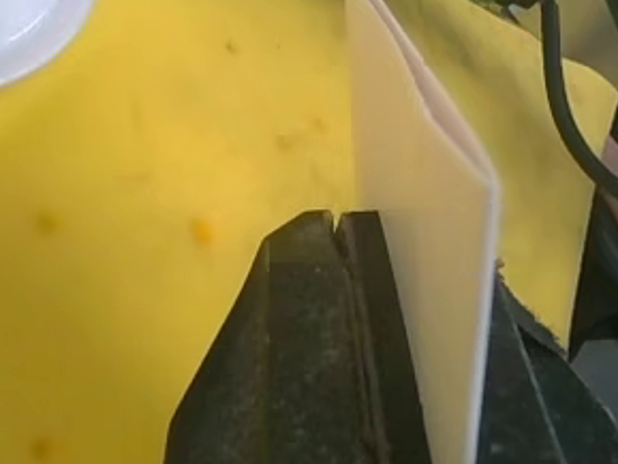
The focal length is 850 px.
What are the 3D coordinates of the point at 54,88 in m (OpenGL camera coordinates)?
(-0.051, 0.029, -0.164)

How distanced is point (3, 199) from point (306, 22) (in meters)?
0.13

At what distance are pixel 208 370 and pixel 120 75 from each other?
0.411 feet

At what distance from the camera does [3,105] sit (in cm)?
15.3

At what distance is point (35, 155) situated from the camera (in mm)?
153

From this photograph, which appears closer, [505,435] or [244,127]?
[505,435]

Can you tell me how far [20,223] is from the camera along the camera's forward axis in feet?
0.47

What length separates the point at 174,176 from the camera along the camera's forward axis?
0.582 feet

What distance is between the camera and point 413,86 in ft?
0.24

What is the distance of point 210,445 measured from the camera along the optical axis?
2.42 inches

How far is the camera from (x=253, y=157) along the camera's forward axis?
0.20 meters

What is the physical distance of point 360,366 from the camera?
0.07 metres

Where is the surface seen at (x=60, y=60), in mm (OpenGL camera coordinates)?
(-51, 35, -169)

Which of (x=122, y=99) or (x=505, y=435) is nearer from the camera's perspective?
(x=505, y=435)

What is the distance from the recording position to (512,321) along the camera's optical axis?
70 mm

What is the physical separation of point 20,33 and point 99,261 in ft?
0.14

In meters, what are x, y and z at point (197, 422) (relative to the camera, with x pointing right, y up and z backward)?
(-0.008, -0.014, -0.064)

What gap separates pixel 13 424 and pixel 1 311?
18 millimetres

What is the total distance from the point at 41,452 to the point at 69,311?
0.03 metres
